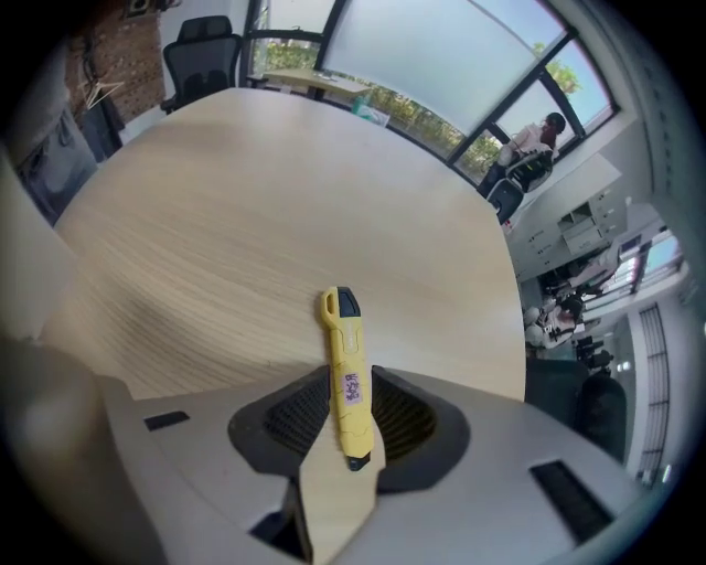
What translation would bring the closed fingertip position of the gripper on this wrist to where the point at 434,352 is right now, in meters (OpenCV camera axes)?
(0.121, 0.042, 0.104)

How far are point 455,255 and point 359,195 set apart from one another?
21.4cm

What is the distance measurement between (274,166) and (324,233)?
0.148 m

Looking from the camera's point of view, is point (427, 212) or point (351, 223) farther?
point (427, 212)

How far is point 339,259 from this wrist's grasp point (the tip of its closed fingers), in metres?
0.125

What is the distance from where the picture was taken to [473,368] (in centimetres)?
23.2

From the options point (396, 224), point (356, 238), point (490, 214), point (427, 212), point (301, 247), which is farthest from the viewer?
point (490, 214)

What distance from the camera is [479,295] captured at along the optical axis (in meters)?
0.292

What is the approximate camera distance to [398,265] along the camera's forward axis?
23.2 centimetres

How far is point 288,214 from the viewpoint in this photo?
19.6 cm

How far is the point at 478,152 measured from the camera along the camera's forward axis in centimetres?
131.1

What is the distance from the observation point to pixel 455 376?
0.211 metres

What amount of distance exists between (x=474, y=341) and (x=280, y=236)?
1.145 ft

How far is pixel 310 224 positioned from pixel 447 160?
2216 mm

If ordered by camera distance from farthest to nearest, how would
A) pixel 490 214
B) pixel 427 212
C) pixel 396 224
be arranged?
pixel 490 214 > pixel 427 212 > pixel 396 224

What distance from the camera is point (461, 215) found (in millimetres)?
359

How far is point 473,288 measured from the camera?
29.1 centimetres

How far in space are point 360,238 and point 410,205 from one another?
0.497 feet

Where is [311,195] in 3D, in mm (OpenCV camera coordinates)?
(-59, -127, 218)

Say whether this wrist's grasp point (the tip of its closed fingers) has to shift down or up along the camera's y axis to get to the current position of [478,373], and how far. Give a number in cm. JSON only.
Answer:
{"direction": "down", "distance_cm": 10.4}

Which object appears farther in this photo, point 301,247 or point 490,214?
point 490,214

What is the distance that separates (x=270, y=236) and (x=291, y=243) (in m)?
0.026

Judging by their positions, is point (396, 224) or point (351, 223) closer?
point (351, 223)

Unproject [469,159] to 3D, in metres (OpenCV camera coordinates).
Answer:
(1.351, -1.452, 1.423)

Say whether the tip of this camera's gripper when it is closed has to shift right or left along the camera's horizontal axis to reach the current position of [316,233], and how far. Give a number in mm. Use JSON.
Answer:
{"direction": "left", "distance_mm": 39}

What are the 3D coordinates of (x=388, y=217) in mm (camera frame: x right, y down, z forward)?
(59, -109, 258)

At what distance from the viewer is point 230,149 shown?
0.193 metres
